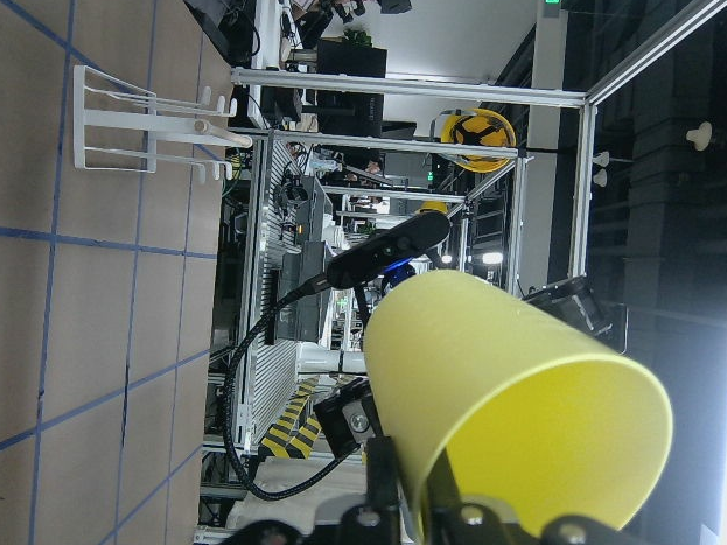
How far is the spot at pixel 289,211 from where the picture was taken? ~7.6 ft
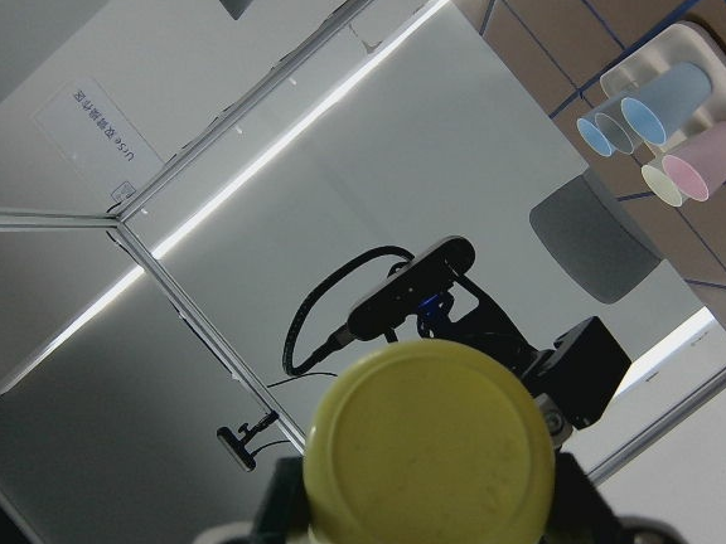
How far is the spot at pixel 174,48 from where the picture was taken? ~8.9 ft
